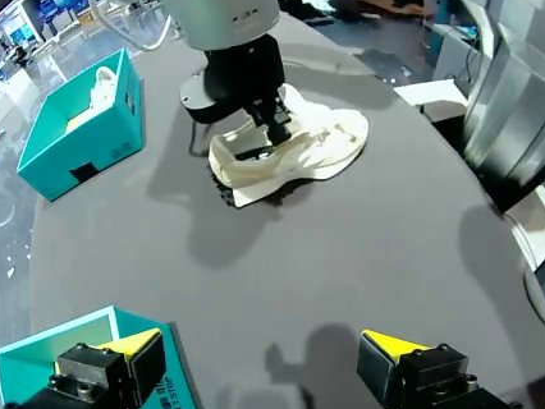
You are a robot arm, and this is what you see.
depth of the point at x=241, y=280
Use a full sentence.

The distance between the lens and the point at x=241, y=280 is 38.1 centimeters.

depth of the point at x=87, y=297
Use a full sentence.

The distance between the lens and the point at x=87, y=297 is 38.8 centimeters.

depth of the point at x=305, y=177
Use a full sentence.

The distance between the lens and the point at x=305, y=177 is 45.0 centimeters.

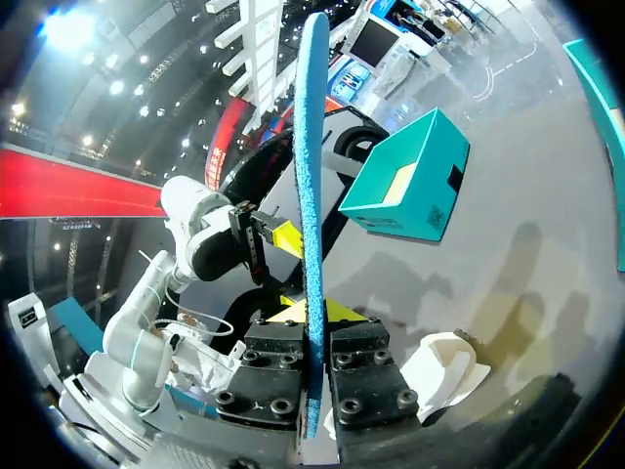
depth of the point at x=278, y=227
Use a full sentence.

The distance between the lens and the point at x=278, y=227 is 21.1 centimeters.

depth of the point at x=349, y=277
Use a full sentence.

The distance between the lens and the point at x=349, y=277 is 67.9 centimeters.

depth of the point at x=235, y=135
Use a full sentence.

The distance between the lens and the point at x=235, y=135 is 634.2 centimeters.

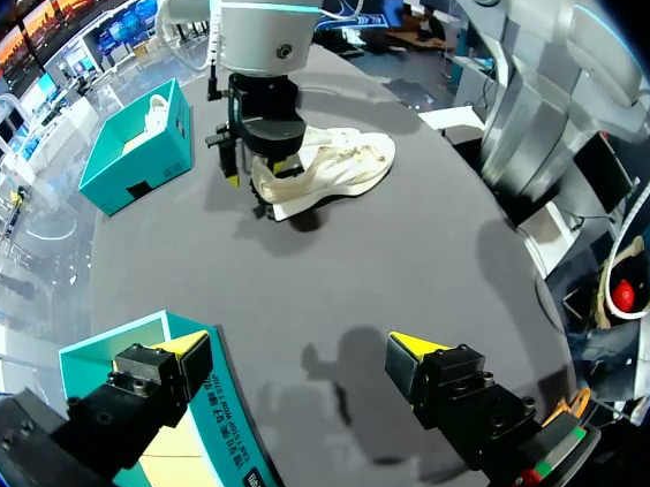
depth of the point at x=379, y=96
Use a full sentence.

The distance between the lens and the point at x=379, y=96 is 61.5 centimeters.

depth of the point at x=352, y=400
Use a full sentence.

The distance between the lens and the point at x=352, y=400 is 30.5 centimeters.

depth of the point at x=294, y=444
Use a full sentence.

The distance between the lens and the point at x=294, y=444 is 27.3 centimeters.

